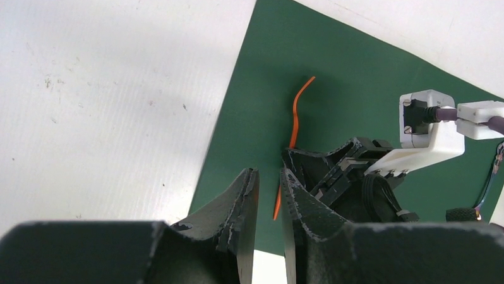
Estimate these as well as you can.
Please estimate how far the white bracket at (446, 143) lies ahead of the gripper tips along its pointing axis.
1: 0.074 metres
2: 0.016 metres
3: 0.035 metres
4: 0.008 metres
Answer: 3: 0.035 metres
Gripper needs to go left or right to reach the white bracket at (446, 143)?
1: right
2: left
Answer: 1: right
